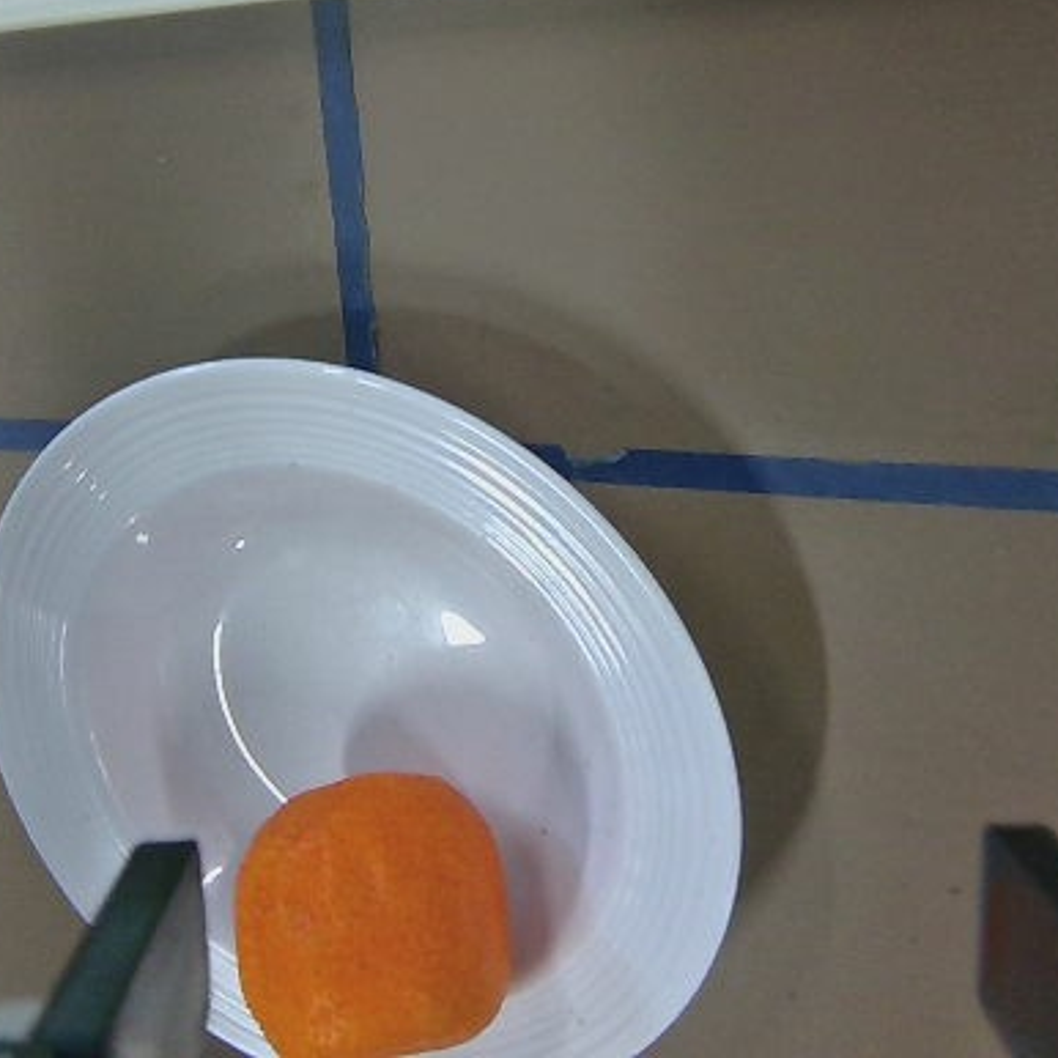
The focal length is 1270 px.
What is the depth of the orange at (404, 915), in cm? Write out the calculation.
Real size: about 7.0 cm
Opposite edges: (237, 915), (508, 915)
Size in pixels = 508 - 237 = 271 px
Distance = focal length * real size / size in pixels = 1270 * 7.0 / 271 = 32.8 cm
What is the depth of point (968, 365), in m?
0.284
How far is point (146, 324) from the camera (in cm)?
35.8
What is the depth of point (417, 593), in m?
0.342
